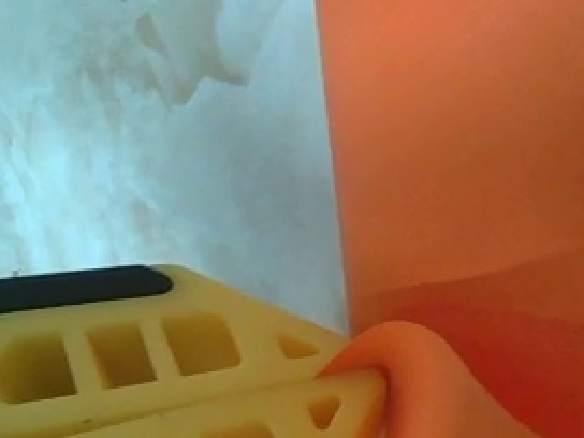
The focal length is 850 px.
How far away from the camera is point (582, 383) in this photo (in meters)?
0.100

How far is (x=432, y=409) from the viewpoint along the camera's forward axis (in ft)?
0.360

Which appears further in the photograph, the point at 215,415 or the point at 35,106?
the point at 35,106

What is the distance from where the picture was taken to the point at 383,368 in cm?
12.0

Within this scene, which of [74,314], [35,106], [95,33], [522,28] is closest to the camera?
[522,28]

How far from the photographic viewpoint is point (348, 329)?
142mm

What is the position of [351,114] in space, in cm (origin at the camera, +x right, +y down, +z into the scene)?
(0.9, -1.6, 12.7)

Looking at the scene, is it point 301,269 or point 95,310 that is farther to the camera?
point 301,269

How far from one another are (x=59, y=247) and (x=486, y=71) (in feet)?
0.661

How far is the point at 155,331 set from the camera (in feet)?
0.388

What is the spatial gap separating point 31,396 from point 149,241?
100mm

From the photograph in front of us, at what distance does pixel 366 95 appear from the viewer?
0.404ft

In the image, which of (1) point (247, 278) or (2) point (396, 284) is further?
(1) point (247, 278)

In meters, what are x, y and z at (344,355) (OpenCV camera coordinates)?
(0.008, 0.020, 0.122)

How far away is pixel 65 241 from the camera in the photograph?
0.269 metres

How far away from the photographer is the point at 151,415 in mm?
109

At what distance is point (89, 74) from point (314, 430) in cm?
13.3

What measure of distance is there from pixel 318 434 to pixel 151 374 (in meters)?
0.024

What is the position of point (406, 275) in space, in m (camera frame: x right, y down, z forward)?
(0.017, 0.008, 0.125)

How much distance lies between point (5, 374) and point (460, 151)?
64 mm

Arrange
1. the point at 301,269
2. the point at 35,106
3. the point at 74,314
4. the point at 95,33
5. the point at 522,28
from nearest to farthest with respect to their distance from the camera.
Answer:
the point at 522,28 → the point at 74,314 → the point at 301,269 → the point at 95,33 → the point at 35,106

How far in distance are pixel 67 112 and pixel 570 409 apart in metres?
0.173

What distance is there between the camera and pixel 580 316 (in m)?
0.098
